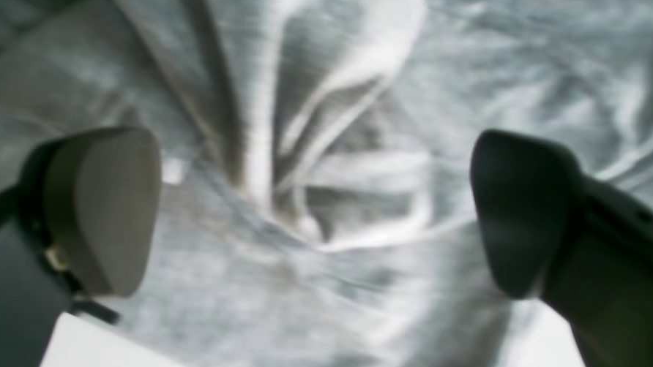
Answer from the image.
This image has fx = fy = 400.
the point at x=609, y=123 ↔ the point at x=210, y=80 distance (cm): 13.8
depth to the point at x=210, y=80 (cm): 12.0
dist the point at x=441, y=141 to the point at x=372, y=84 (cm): 3.5
